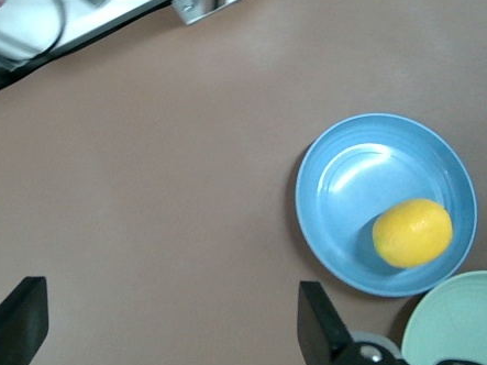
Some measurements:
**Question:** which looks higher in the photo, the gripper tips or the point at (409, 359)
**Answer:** The gripper tips

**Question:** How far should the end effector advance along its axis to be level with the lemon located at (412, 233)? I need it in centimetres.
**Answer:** About 24.5 centimeters

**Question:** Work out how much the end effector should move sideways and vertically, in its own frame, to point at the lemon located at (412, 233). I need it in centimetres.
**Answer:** Right 21.7 centimeters and down 5.0 centimeters

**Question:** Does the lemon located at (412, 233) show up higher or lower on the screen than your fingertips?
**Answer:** Higher

